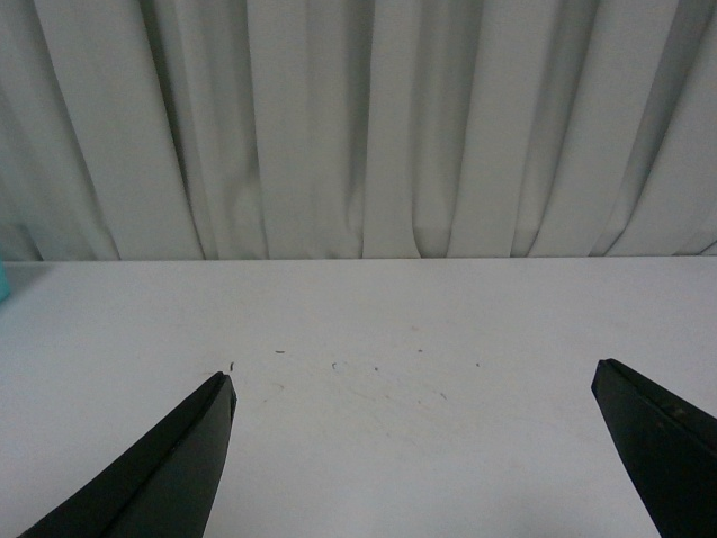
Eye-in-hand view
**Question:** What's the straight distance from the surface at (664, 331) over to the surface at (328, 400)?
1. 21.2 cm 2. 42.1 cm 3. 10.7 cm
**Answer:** 2.

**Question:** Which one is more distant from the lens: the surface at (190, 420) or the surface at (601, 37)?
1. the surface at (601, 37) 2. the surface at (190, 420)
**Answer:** 1.

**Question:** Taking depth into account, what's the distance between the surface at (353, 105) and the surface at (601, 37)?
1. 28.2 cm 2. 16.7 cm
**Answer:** 1.

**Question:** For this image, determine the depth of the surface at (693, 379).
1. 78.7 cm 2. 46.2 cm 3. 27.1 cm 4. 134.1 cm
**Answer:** 2.

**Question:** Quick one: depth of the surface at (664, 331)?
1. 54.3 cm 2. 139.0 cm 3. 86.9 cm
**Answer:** 1.

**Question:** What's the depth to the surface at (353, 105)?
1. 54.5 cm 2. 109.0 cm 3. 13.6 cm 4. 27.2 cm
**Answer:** 1.

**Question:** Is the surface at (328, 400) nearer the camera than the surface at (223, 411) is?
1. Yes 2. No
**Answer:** 2.

